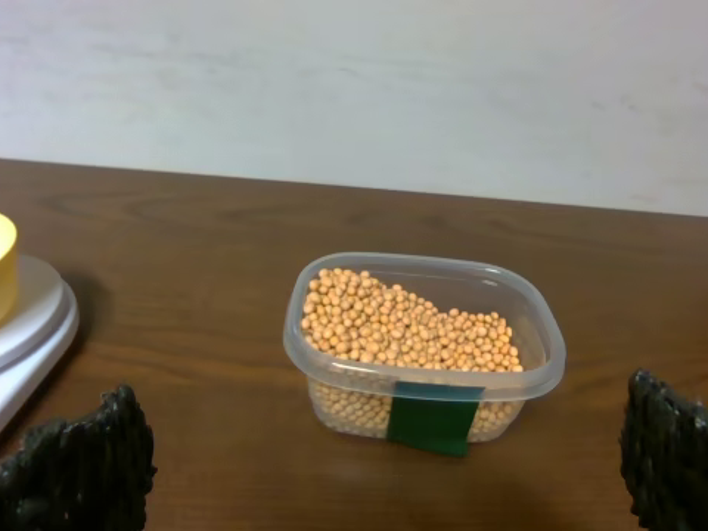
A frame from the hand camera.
Looking at this photo, what's the depth of pixel [226, 457]? Reply in plain English.
Answer: It's about 27.6 cm away.
Pixel [447, 226] vs the beans: is the first one farther from the camera? (yes/no)
Don't guess: give "skip" if it isn't shown.
Answer: yes
At which pixel can you see the tub, and how far away, in centimeters? Don't guess: give "skip" if it isn't shown.
Answer: [545, 363], 25.6 cm
Give a pixel on the scale, and its distance along the optical axis in centimeters. Don't guess: give "skip" if it isn't shown.
Answer: [11, 347], 29.1 cm
Compared with pixel [393, 192], is the green label closer to the camera? (yes/no)
Don't guess: give "skip" if it isn't shown.
Answer: yes
